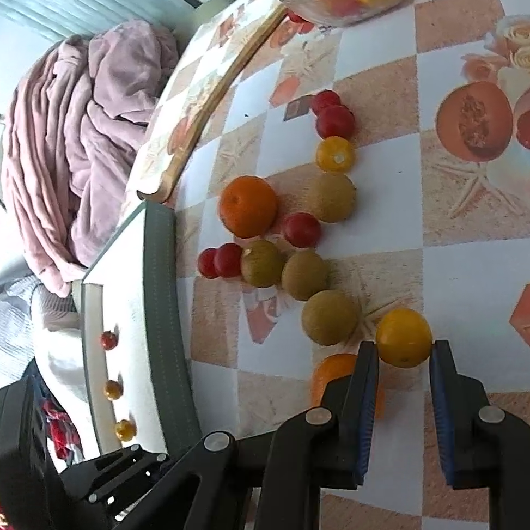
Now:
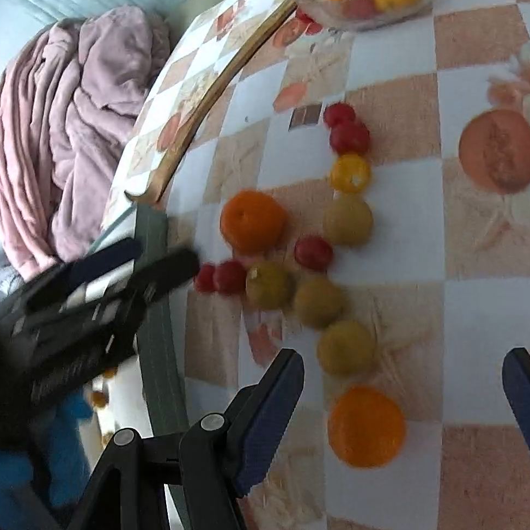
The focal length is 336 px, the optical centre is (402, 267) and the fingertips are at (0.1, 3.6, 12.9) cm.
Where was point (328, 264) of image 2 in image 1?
[316, 240]
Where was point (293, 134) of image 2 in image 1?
[287, 124]
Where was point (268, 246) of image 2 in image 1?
[263, 228]
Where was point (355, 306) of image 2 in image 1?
[340, 278]
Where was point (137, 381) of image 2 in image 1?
[146, 370]
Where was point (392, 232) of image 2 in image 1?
[374, 206]
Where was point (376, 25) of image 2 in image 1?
[361, 19]
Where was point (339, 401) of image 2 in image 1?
[318, 366]
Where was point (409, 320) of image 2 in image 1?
[390, 288]
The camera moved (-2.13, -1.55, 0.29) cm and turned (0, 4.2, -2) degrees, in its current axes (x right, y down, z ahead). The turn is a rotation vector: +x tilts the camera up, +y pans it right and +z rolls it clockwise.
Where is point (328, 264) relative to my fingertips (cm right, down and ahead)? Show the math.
In image 1: (316, 240)
Lens distortion: small
Without the rotation = (316, 240) rotated by (0, -4.2, 2) degrees = (290, 236)
Disparity in x = 290 - 328 = -38 px
Pixels from centre = 290 - 402 = -112 px
Depth = (focal length * move right - pixels from centre * move ahead) / disparity = (336 * (-2.13) - (-112) * 0.29) / (-38) = (-715.68 - (-32.48)) / (-38) = -683.2 / (-38) = 18.0 cm
Right of the camera = (x - centre x) * depth / focal length = (328 - 402) * 18.0 / 336 = -4.0 cm
Down from the camera = (y - centre y) * depth / focal length = (264 - 267) * 18.0 / 336 = -0.2 cm
From the fingertips = (right, down, depth) - fingertips = (-4.0, -0.2, 18.0) - (0.1, 3.6, 12.9) = (-4.1, -3.8, 5.1) cm
If I closed now, would that point be between the fingertips? no
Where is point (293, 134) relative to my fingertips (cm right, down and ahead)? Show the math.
In image 1: (287, 124)
Lens distortion: too large to triangulate
Depth: about 21.0 cm
Right of the camera: about -7.5 cm
Down from the camera: about -9.2 cm
From the fingertips = (right, down, depth) - fingertips = (-7.5, -9.2, 21.0) - (0.1, 3.6, 12.9) = (-7.6, -12.8, 8.1) cm
If I closed now, would that point be between the fingertips? no
